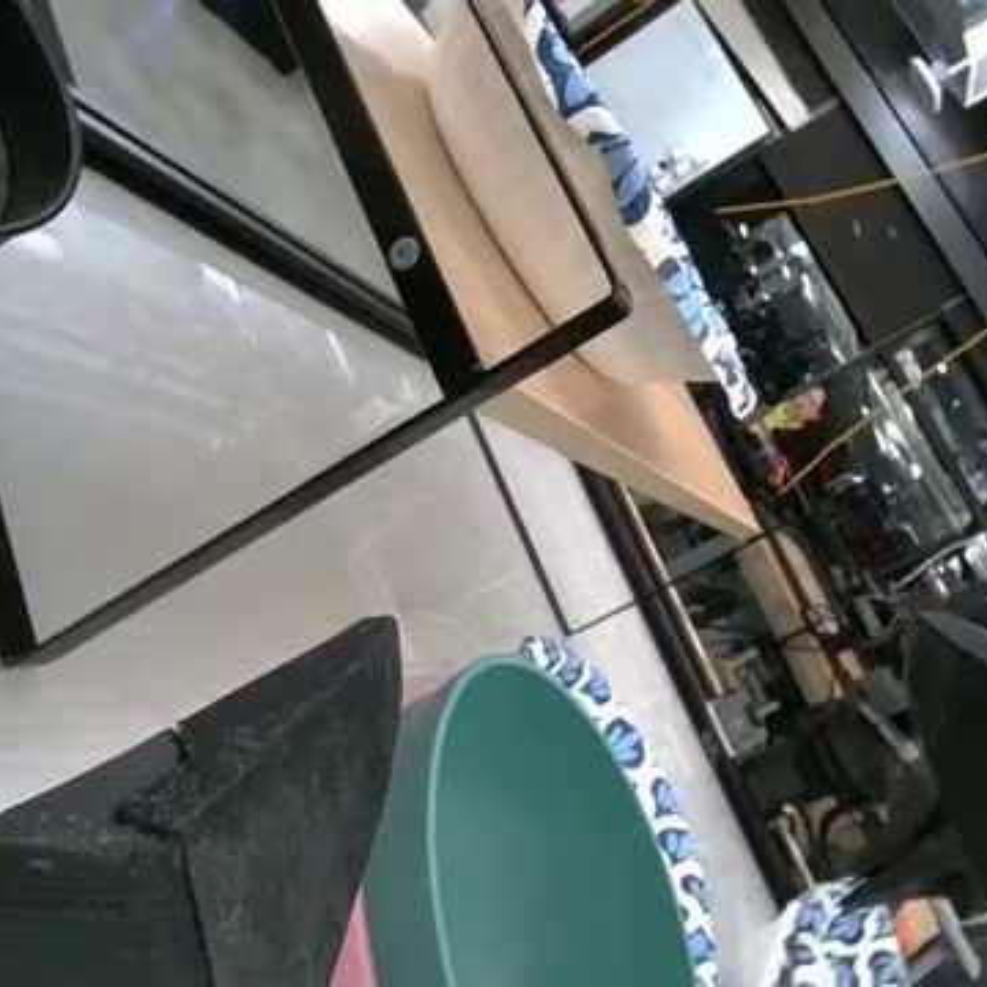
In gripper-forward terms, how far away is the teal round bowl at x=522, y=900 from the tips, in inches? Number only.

5.0

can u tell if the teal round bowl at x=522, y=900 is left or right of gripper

left

